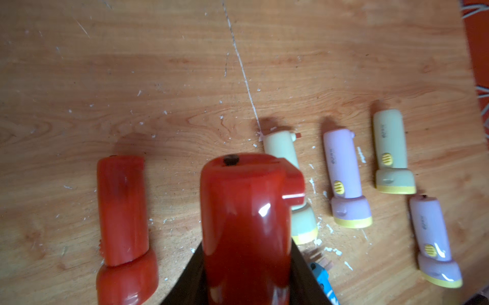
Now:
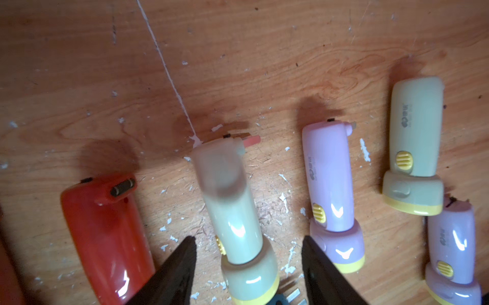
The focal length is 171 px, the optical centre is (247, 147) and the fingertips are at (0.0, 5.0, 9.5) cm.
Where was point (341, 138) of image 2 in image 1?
[349, 138]
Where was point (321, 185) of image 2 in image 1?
[339, 167]
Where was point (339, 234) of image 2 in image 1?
[354, 199]
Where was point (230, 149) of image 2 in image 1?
[289, 135]
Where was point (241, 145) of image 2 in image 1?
[294, 134]
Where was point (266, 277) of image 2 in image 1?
[309, 222]
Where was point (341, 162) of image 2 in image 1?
[351, 153]
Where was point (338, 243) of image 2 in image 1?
[354, 206]
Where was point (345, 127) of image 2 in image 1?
[350, 132]
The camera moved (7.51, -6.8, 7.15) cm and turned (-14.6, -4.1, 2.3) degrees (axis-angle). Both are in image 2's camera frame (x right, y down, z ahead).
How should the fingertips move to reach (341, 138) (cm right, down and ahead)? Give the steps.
Match in image 1: (349, 138)
Lens distortion: small
With the camera's turn undone = (349, 138) rotated by (14.6, 4.1, -2.3) degrees = (371, 86)
Parallax in y = 86 − 138 = -52 px
Pixels from centre = 86 − 147 = -61 px
Depth = (focal length × move down − pixels from centre × move ahead) ÷ parallax = (171 × (-6.8) − (-61) × 7.15) ÷ (-52) = (-1162.8 − (-436.15)) ÷ (-52) = -726.65 ÷ (-52) = 14.0 cm
Right of the camera = (x − centre x) × depth ÷ focal length = (341 − 247) × 14.0 ÷ 171 = 7.7 cm
Down from the camera = (y − centre y) × depth ÷ focal length = (138 − 147) × 14.0 ÷ 171 = -0.7 cm
Offset = (right, down, depth) − fingertips = (7.7, -0.7, 14.0) − (0.0, 5.0, 9.5) = (7.7, -5.7, 4.5) cm
Between the fingers? no
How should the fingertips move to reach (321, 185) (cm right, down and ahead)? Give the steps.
Match in image 1: (339, 167)
Lens distortion: small
With the camera's turn undone = (339, 167) rotated by (14.6, 4.1, -2.3) degrees = (356, 119)
Parallax in y = 119 − 185 = -66 px
Pixels from centre = 119 − 147 = -28 px
Depth = (focal length × move down − pixels from centre × move ahead) ÷ parallax = (171 × (-6.8) − (-28) × 7.15) ÷ (-66) = (-1162.8 − (-200.2)) ÷ (-66) = -962.6 ÷ (-66) = 14.6 cm
Right of the camera = (x − centre x) × depth ÷ focal length = (321 − 247) × 14.6 ÷ 171 = 6.3 cm
Down from the camera = (y − centre y) × depth ÷ focal length = (185 − 147) × 14.6 ÷ 171 = 3.2 cm
Offset = (right, down, depth) − fingertips = (6.3, 3.2, 14.6) − (0.0, 5.0, 9.5) = (6.3, -1.8, 5.1) cm
Between the fingers? no
